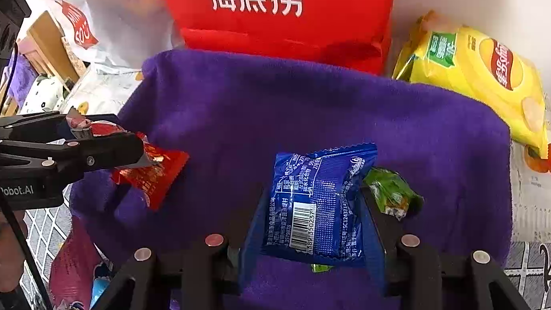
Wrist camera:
- Judging by the image, how wide do you think the puffy blue packet is? Tell me briefly.
- Somewhere near 4.0 centimeters.
- What's the z-distance of the puffy blue packet from the camera? Tell me briefly.
- 10.1 centimeters or so.
